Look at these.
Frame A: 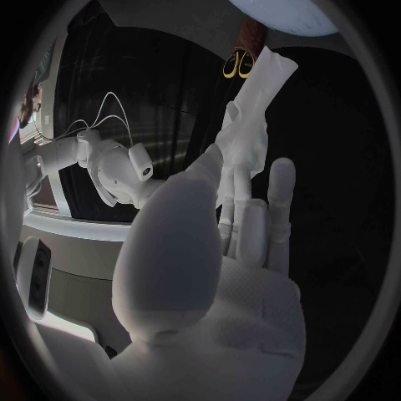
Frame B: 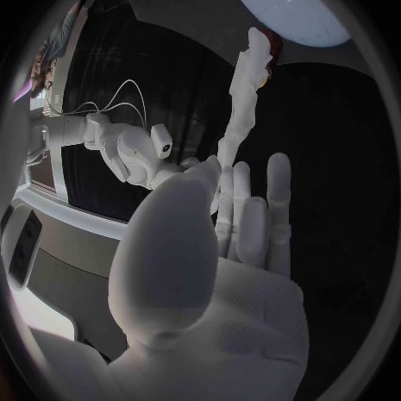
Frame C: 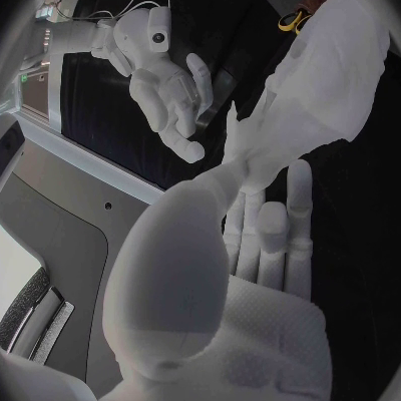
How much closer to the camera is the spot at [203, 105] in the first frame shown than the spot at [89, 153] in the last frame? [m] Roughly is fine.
0.29 meters
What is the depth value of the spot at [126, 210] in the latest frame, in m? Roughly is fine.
1.26 meters
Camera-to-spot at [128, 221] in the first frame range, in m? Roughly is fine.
1.36 meters
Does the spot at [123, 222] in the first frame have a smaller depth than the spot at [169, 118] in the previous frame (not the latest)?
No
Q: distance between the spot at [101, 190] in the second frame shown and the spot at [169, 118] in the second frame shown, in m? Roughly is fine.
1.00 meters
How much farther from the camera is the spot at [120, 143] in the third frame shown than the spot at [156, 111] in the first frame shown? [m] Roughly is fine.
0.39 meters
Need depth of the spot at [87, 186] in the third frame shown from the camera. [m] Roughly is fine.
1.11 meters
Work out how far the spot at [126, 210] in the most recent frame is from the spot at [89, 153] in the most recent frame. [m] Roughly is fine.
0.73 meters
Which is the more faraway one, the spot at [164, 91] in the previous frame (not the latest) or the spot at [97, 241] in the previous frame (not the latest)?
The spot at [97, 241] in the previous frame (not the latest)
